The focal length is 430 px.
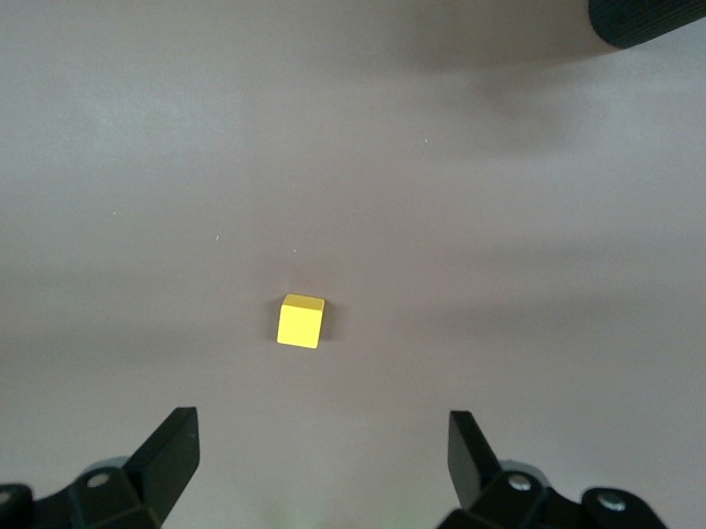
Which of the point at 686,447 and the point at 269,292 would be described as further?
the point at 686,447

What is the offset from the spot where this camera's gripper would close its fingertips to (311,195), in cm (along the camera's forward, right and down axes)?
(36.1, -4.3, -14.7)

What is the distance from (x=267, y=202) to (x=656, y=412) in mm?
610

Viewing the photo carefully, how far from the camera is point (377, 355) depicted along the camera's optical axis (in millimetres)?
575

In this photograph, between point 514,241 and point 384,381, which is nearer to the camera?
point 514,241

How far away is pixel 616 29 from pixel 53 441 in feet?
2.893

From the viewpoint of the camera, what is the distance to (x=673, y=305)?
560 mm

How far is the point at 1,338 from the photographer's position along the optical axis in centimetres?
56.8

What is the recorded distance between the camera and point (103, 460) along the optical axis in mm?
611

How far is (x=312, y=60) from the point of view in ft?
1.604

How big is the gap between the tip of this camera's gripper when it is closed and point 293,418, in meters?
0.466

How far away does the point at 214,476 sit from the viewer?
619mm

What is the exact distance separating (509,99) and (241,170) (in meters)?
0.330

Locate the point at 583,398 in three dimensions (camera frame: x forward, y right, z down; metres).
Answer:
(0.591, 0.317, 0.185)

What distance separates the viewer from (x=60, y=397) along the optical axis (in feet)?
1.929

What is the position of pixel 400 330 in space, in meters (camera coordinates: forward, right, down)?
(0.566, 0.060, 0.085)

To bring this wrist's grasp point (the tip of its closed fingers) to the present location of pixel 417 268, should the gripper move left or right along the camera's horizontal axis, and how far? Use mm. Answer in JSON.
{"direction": "right", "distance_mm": 90}

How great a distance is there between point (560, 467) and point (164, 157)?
0.689 meters

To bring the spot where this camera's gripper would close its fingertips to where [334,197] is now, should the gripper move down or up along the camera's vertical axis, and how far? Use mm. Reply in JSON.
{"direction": "up", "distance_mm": 144}

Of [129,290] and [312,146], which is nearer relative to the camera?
[312,146]

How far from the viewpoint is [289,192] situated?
1.719 ft

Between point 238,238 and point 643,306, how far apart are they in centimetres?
53.6

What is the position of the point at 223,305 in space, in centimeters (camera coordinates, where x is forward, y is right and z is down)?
(55.8, -17.3, 5.2)

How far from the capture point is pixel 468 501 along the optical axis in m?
0.123

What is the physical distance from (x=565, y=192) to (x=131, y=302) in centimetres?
57.1
